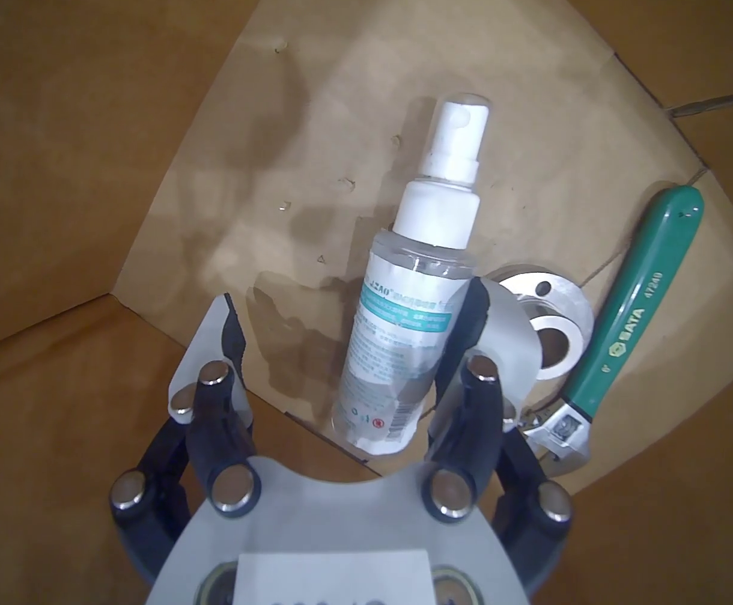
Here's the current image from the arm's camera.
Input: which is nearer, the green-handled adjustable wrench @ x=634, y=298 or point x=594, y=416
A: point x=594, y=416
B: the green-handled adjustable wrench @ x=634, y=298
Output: B: the green-handled adjustable wrench @ x=634, y=298
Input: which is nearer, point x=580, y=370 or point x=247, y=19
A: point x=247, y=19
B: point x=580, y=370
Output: A: point x=247, y=19
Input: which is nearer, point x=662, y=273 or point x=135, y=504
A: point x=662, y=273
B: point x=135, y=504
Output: B: point x=135, y=504
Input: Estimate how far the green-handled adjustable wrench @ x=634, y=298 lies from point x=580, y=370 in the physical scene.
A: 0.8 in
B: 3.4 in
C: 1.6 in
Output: C: 1.6 in
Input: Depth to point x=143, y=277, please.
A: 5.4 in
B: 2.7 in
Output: A: 5.4 in
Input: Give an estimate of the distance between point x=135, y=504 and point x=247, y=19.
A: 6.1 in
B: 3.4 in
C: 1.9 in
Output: A: 6.1 in
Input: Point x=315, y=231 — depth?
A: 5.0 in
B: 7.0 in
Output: A: 5.0 in
